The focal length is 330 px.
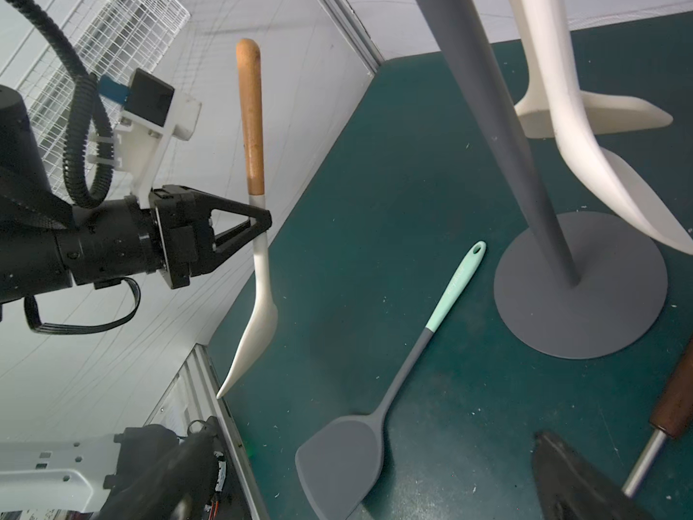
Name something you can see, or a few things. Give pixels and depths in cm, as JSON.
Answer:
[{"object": "spatula", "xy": [251, 122], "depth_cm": 27.9}]

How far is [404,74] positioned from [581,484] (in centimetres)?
75.7

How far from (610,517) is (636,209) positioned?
169 millimetres

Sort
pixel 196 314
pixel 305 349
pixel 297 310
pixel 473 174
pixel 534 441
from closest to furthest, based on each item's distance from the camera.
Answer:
pixel 534 441 → pixel 473 174 → pixel 305 349 → pixel 297 310 → pixel 196 314

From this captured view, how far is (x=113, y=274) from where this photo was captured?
0.25m

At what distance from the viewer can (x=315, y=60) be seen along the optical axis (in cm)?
70.4

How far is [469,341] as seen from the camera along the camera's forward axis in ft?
1.12

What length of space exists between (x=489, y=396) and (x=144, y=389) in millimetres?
721

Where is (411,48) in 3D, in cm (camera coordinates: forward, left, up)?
(69.7, -14.1, 42.1)

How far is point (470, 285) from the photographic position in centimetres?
37.0

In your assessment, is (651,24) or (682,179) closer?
(682,179)

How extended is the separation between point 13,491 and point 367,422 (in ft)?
1.24

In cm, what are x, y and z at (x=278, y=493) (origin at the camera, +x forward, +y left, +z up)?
(41.7, 8.4, -27.7)

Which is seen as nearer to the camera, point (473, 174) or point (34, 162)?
point (34, 162)

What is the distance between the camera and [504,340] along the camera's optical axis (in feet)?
1.04

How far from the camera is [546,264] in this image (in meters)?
0.32

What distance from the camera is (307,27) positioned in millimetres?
680

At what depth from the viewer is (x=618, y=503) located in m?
0.06
